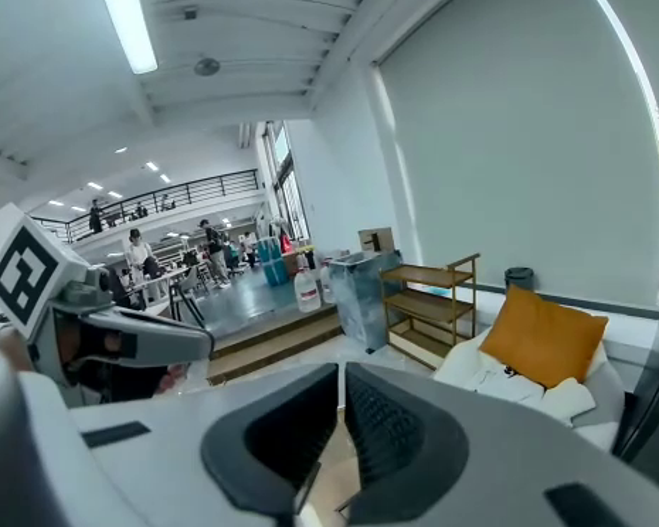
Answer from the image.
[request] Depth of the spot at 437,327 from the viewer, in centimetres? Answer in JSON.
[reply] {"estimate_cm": 157}
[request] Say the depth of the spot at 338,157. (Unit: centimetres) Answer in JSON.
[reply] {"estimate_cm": 236}
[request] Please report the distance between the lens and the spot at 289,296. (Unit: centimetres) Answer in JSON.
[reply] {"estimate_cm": 304}
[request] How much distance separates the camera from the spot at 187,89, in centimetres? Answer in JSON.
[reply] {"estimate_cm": 168}
